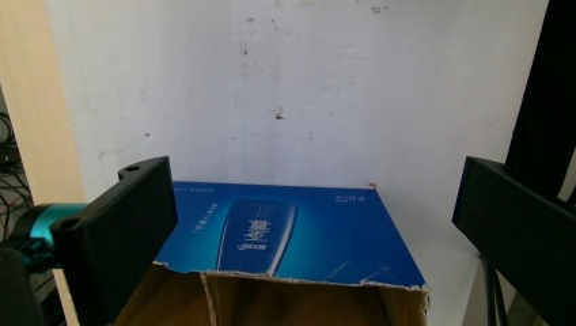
the box near 292,231 camera distance (centimetres) ... 25.1
far object the surface at 38,201 vs the surface at 254,132 ... surface at 38,201
Euclidean distance the box near 292,231 to the surface at 118,93 (centimetres) ... 24.8
closer: the surface at 291,83 or the surface at 531,106 ... surface at 291,83
the surface at 118,93 z distance from camera (centimetres) ... 32.7
the surface at 412,147 z distance from camera (centimetres) ... 33.1
the surface at 38,201 → the surface at 412,147 length (centimetres) ... 48.8
estimated depth of the surface at 33,90 (centimetres) ... 34.7
